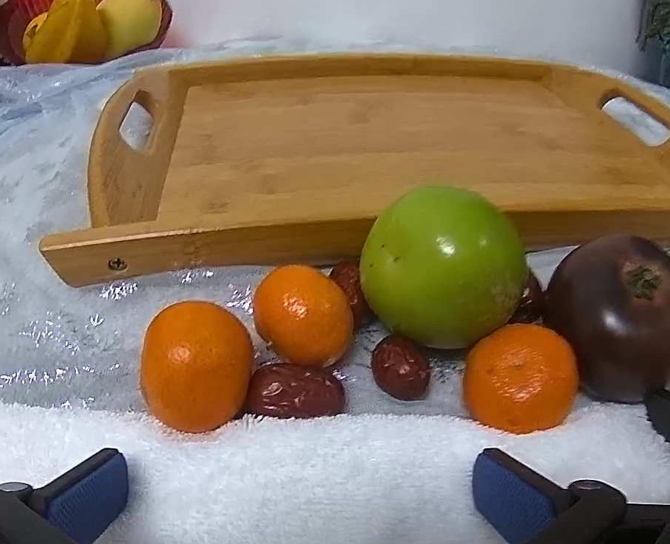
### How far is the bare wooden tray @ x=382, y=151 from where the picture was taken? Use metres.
Around 0.309 metres.

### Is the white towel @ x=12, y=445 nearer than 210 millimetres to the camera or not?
Yep.

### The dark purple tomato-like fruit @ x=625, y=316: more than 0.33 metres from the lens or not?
Nope.

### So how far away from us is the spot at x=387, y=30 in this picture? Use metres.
I'd estimate 0.735 metres.

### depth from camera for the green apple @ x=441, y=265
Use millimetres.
Approximately 175 millimetres.

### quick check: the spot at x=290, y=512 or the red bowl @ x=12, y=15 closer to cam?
I'd say the spot at x=290, y=512.

